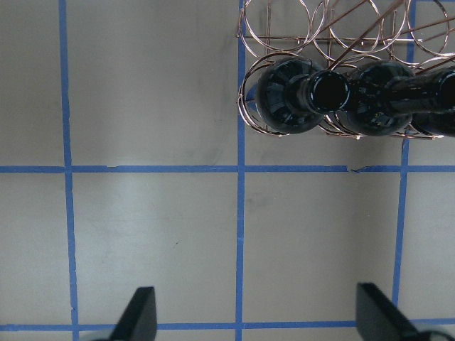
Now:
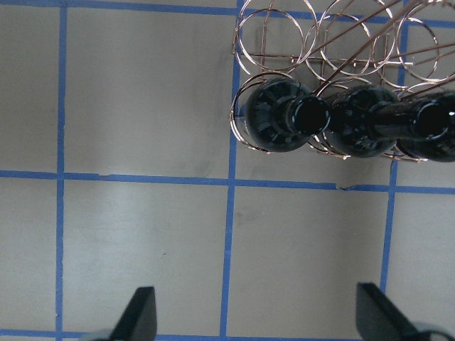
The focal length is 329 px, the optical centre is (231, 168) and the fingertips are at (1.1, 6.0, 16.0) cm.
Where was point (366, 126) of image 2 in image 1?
[382, 103]
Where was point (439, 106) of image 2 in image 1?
out of view
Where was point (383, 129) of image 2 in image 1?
[399, 105]
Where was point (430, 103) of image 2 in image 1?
[452, 73]
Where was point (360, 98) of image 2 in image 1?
[374, 74]
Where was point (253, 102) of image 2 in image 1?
[264, 84]
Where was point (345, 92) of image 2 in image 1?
[356, 70]
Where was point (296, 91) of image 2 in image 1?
[308, 70]
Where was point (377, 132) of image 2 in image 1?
[393, 108]
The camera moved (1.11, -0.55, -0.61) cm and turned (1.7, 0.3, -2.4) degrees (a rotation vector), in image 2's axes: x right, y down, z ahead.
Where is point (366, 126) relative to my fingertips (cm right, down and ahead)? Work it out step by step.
Match in image 1: (382, 103)
Lens distortion: small
With the camera's turn undone = (382, 103) rotated by (-1.7, -0.3, 2.4) degrees = (382, 120)
Disparity in x = 382 - 366 = 16 px
Pixels from centre = 382 - 231 = 151 px
Depth = (focal length * move right - pixels from centre * move ahead) / disparity = (329 * 1.11 - 151 * (-0.61)) / 16 = (365.19 - (-92.11)) / 16 = 457.3 / 16 = 28.6 cm
Right of the camera = (x - centre x) * depth / focal length = (366 - 231) * 28.6 / 329 = 11.7 cm
Down from the camera = (y - centre y) * depth / focal length = (126 - 168) * 28.6 / 329 = -3.7 cm
Offset = (right, down, depth) - fingertips = (11.7, -3.7, 28.6) - (1.1, 6.0, 16.0) = (10.6, -9.7, 12.6) cm
If I closed now, would that point be between the fingertips? no
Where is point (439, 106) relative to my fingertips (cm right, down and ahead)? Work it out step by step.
Match in image 1: out of view, so can't triangulate
Depth ~ 22.2 cm
Right of the camera = (x - centre x) * depth / focal length = (439 - 231) * 22.2 / 329 = 14.0 cm
Down from the camera = (y - centre y) * depth / focal length = (106 - 168) * 22.2 / 329 = -4.2 cm
Offset = (right, down, depth) - fingertips = (14.0, -4.2, 22.2) - (1.1, 6.0, 16.0) = (12.9, -10.2, 6.2) cm
If I closed now, would that point be between the fingertips? no
